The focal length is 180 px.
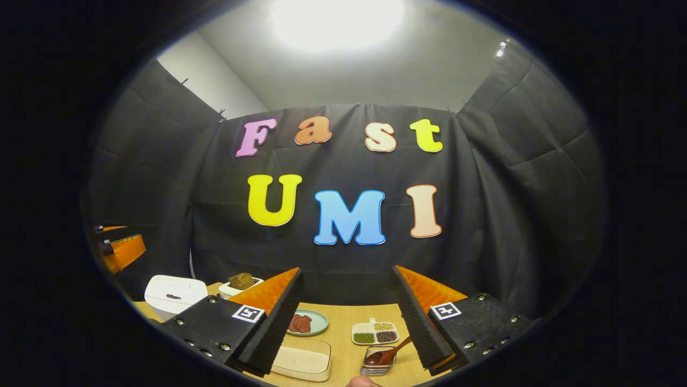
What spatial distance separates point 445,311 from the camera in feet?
0.19

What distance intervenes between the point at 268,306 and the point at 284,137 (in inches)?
43.14

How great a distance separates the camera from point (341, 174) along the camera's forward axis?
0.90 metres

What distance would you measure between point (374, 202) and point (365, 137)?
459mm

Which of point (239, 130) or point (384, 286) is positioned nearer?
point (384, 286)

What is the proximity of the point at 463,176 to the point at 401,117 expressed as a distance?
63.3 cm

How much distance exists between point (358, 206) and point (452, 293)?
0.76 m

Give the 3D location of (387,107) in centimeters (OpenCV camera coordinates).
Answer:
(32.1, -75.8, 111.5)

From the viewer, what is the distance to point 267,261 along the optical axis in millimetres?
773

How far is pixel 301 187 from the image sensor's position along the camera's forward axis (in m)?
0.88

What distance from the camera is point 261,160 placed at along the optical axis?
3.058 ft

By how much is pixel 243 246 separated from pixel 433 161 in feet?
4.00

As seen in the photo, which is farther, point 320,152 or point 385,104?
point 385,104

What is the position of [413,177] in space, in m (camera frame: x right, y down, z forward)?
(0.370, -0.117, 0.887)

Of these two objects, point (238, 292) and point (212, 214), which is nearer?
point (238, 292)

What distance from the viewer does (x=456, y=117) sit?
1.02 meters

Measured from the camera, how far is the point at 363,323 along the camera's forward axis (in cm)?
47.5

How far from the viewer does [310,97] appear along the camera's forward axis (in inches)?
86.87

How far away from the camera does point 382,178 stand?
88.9cm

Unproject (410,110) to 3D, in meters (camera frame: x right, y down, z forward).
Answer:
(0.500, -0.733, 1.097)

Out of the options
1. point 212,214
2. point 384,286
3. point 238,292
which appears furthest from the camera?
point 212,214

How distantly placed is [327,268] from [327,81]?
2.47m

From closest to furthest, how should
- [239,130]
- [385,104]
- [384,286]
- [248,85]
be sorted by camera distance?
[384,286]
[239,130]
[385,104]
[248,85]
